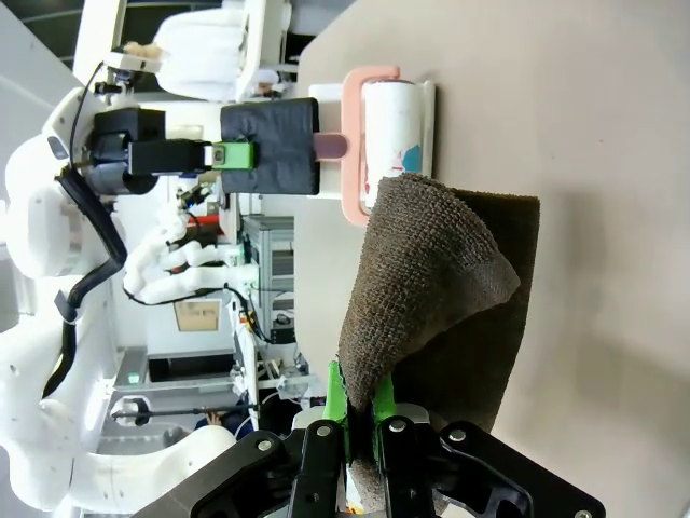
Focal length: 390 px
**Question:** Where along the depth axis is the surface at x=187, y=229, counting from the camera, in cm?
**Answer:** 211.5 centimetres

**Question:** The surface at x=297, y=167 and the surface at x=626, y=397: which is further from the camera?
**Answer:** the surface at x=297, y=167

**Question:** Work out how far the surface at x=495, y=286 is from the camera's viewpoint. I need it in cm.
**Answer:** 13.2 centimetres

**Question:** Need to know the nearer one: the surface at x=598, y=183 or the surface at x=189, y=112.
**Answer:** the surface at x=598, y=183

**Question:** If I'm looking through this camera, how far away is the surface at x=502, y=21, in cm?
**Answer:** 22.5 centimetres

**Question:** Estimate the real-world distance between the surface at x=502, y=21 and the surface at x=626, y=397. I need it in cm.
**Answer:** 25.3 centimetres

